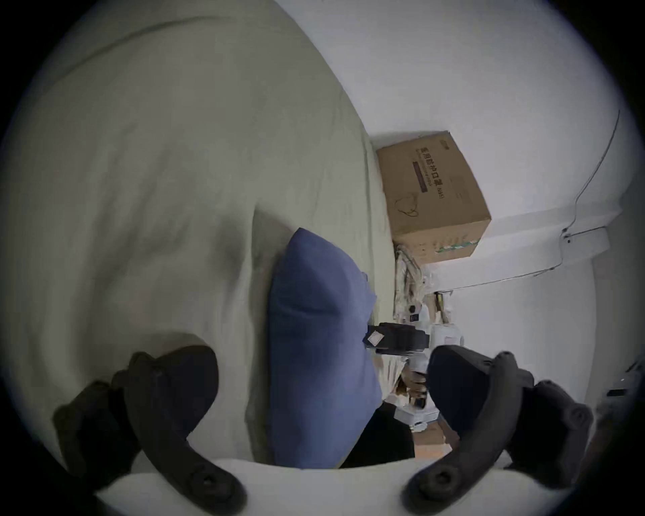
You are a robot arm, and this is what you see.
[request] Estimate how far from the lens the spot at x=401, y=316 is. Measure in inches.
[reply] The spot at x=401, y=316 sits about 25.1 in away.
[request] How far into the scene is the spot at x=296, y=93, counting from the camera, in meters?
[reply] 0.206 m, roughly.
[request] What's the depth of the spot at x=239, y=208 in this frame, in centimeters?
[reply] 11.2 cm, roughly.
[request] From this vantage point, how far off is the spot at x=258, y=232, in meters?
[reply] It's about 0.126 m away.
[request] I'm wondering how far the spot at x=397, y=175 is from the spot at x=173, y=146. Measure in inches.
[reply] I get 40.6 in.
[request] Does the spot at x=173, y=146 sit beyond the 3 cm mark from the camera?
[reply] Yes.
